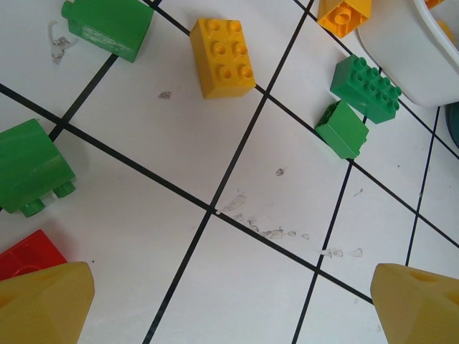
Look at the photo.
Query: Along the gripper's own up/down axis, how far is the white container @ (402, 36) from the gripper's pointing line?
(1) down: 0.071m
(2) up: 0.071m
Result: 2
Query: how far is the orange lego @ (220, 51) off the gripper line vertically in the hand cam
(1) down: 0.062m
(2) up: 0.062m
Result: 2
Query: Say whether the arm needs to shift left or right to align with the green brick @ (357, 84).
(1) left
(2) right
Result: 2
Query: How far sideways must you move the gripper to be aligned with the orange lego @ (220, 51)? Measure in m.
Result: Left: 0.007m.
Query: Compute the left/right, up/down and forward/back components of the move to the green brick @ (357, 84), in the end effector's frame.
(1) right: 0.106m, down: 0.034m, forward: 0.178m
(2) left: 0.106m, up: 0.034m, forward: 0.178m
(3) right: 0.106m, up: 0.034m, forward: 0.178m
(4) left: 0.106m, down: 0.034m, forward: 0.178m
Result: 3
